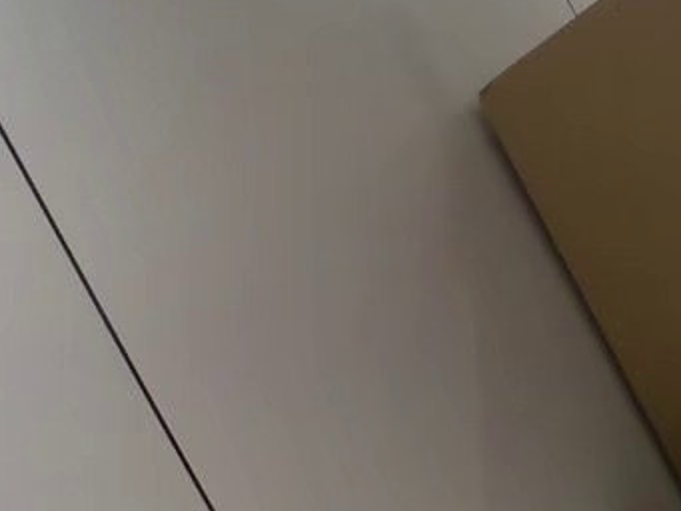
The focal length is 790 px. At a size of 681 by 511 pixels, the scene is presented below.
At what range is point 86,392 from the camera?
0.536 m

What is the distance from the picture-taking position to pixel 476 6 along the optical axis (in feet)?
3.459

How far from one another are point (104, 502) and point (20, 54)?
1.107ft

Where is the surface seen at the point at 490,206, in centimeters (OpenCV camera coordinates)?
(17.1, -5.5, 91.0)

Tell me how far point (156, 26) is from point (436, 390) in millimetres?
412

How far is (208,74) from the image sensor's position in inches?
28.04

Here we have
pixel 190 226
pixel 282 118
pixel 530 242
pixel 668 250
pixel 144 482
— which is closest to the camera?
pixel 144 482

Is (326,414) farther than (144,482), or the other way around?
(326,414)

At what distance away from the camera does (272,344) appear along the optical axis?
0.647 metres

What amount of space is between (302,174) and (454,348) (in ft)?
0.743

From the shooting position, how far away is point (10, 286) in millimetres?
533

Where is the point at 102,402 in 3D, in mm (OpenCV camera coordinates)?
(-165, 102, 540)

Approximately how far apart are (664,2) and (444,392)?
0.429 meters

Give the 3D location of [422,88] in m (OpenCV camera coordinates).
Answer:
(0.093, -0.187, 0.909)

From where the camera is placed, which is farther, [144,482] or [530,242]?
[530,242]

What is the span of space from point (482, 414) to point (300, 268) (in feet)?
0.779

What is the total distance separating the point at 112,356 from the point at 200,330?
0.252 ft

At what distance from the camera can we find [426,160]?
864 mm

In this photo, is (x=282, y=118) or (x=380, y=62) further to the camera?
(x=380, y=62)

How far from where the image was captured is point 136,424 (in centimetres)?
54.8

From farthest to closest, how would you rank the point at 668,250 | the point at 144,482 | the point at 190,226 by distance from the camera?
the point at 668,250
the point at 190,226
the point at 144,482

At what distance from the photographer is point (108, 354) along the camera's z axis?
557 mm

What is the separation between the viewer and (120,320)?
573 mm
